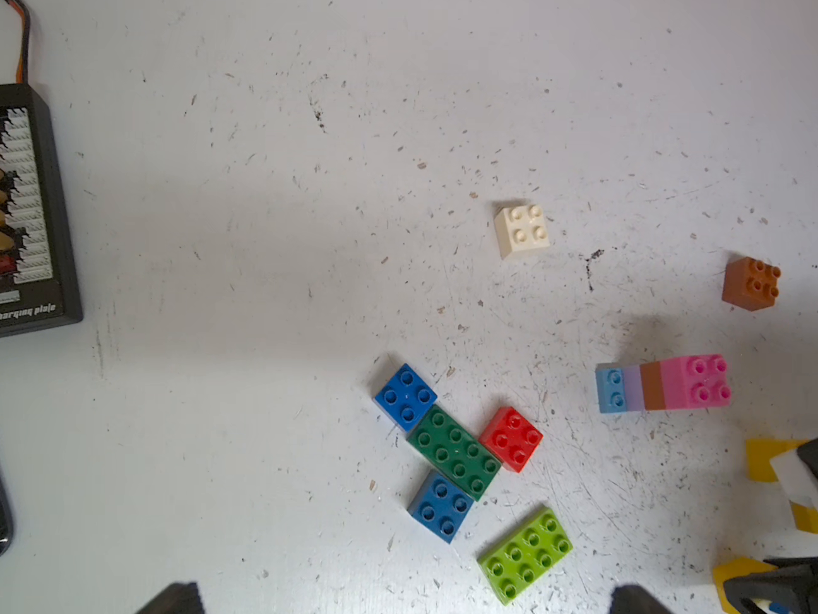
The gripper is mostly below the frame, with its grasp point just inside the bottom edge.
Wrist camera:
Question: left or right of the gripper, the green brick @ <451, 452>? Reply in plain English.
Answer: Right.

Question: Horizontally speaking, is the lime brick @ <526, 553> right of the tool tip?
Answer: yep

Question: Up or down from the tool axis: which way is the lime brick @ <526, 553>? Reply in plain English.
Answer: In gripper coordinates, the vertical direction toward the lime brick @ <526, 553> is down.

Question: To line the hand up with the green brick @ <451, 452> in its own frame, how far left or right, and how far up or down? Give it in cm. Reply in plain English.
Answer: It's 3.2 centimetres to the right and 9.2 centimetres down.

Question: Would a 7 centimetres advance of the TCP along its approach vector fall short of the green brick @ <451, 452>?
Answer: yep

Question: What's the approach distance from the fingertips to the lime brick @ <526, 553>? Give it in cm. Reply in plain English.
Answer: About 14.4 centimetres along the axis.

